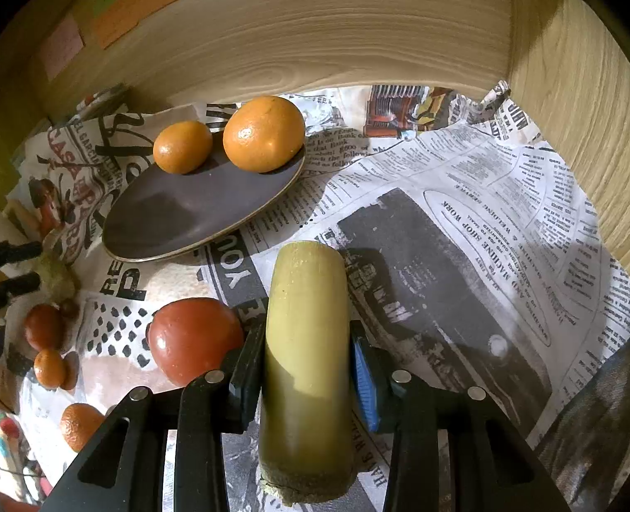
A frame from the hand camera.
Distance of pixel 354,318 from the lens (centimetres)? 12.7 cm.
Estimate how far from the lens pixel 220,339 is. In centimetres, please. 9.9 cm.
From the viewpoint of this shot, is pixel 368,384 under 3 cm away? No.
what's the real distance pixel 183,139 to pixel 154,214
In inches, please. 3.0 in.
